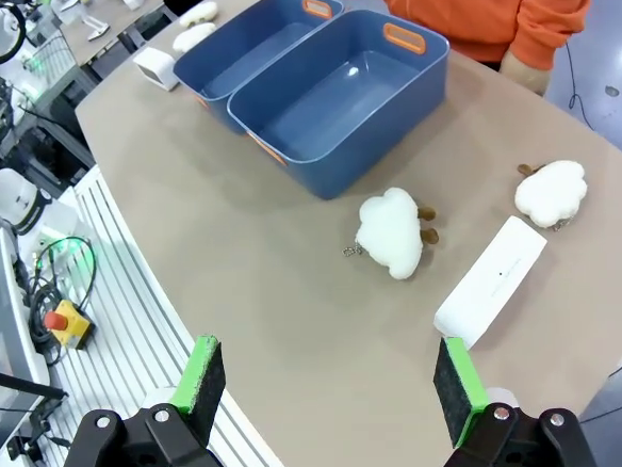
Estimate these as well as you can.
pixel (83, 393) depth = 66.3 centimetres
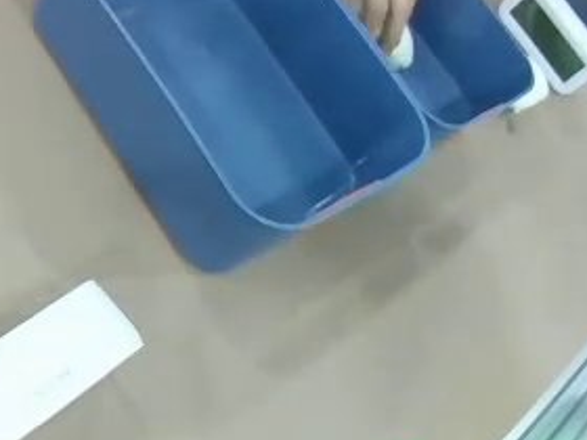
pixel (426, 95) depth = 73.6 centimetres
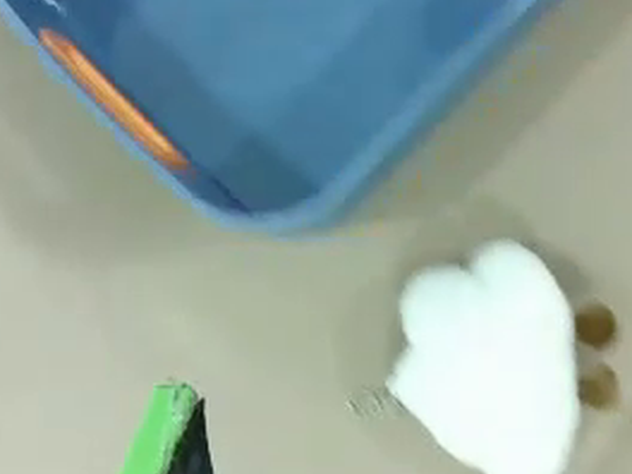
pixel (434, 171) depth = 38.9 centimetres
